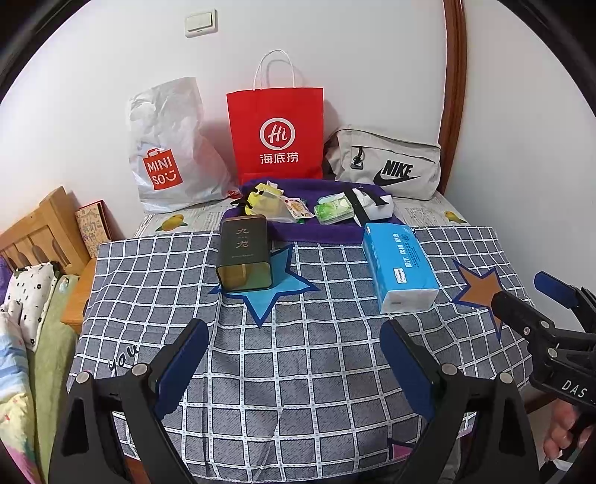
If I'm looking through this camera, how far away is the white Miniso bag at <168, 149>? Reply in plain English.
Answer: Roughly 40.2 centimeters.
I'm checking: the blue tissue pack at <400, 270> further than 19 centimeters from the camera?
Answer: yes
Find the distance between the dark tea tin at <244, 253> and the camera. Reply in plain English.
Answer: That's 32.8 centimeters.
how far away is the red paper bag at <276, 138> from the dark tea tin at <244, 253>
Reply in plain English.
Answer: It's about 33.8 centimeters.
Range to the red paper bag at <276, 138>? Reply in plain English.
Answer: That's 50.4 centimeters.
